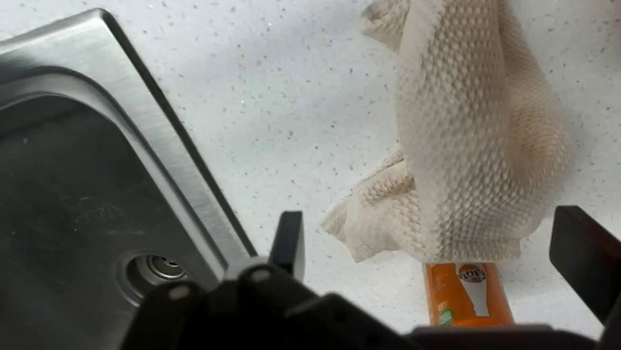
Work out how far the orange can at pixel x=470, y=293 is from the camera's viewpoint. Report lengths in mm. No need to be exact.
Answer: ~330 millimeters
Quick one: depth of the point at x=441, y=185? Report lengths in mm. No need to be exact.
Answer: ~259 millimeters
For this image, determine the depth of the point at x=164, y=87. Report lengths in mm. No need to be exact.
Answer: ~334 millimeters
What's the depth of the point at x=266, y=104 in this frame? Report lengths in mm. No need to be exact.
Answer: ~331 millimeters
From the camera, how far is the point at x=155, y=29? Report lengths in mm. No need to be exact.
Answer: ~314 millimeters
What's the camera-distance offset of the point at x=93, y=62 beyond the point at x=572, y=252? Report lengths in mm. No need to be exact.
Answer: ~188 millimeters
What's the range from the camera to the point at x=242, y=181? Report lengths in mm. No need to be exact.
Answer: ~369 millimeters
